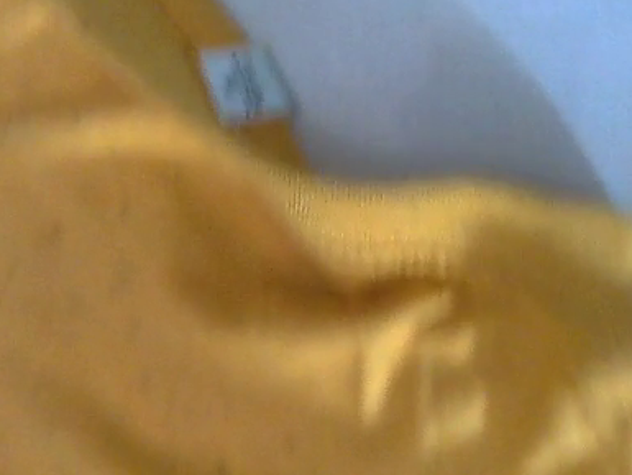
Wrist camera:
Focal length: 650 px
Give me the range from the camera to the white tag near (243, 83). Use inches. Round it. 5 inches
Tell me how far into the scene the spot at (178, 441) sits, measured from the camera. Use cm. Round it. 16 centimeters
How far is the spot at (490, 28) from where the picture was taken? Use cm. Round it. 12 centimeters
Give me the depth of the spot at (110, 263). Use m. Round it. 0.16 meters
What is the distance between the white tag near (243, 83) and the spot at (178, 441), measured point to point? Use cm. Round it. 9 centimeters
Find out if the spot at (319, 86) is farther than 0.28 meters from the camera nope
